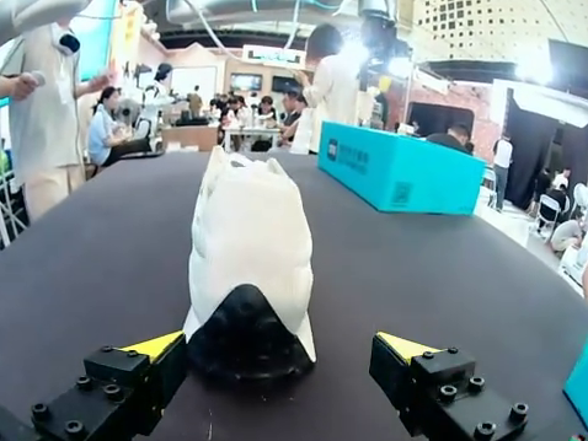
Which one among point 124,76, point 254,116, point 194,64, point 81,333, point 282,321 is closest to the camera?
point 282,321

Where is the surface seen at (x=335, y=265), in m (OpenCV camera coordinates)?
(0.045, 0.049, 0.275)

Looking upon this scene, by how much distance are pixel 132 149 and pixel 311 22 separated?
504.1 cm

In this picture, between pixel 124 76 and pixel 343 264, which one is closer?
pixel 343 264

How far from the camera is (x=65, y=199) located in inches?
15.15

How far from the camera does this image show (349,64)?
4.388 ft

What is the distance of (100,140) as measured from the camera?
1.863 metres

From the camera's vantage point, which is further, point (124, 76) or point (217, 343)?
point (124, 76)

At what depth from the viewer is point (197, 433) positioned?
9.8 centimetres

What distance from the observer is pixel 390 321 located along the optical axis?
0.661 ft

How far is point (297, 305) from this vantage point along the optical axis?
12.1 cm

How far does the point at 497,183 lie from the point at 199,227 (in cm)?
450.9

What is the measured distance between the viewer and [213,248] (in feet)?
0.377

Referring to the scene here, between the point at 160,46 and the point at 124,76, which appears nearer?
the point at 124,76

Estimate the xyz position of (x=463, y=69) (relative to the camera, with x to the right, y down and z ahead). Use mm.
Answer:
(3830, -3507, 4182)

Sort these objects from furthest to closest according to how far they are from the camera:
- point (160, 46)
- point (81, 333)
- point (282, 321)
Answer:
point (160, 46) > point (81, 333) > point (282, 321)

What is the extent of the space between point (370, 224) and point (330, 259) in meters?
0.145

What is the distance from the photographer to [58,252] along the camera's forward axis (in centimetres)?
22.5

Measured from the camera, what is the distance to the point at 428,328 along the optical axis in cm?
19.4

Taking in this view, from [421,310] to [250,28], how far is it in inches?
284.64

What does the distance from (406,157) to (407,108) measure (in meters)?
6.203

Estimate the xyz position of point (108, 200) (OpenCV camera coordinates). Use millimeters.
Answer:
(-342, -45, 393)

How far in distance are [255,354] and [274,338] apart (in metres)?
0.016
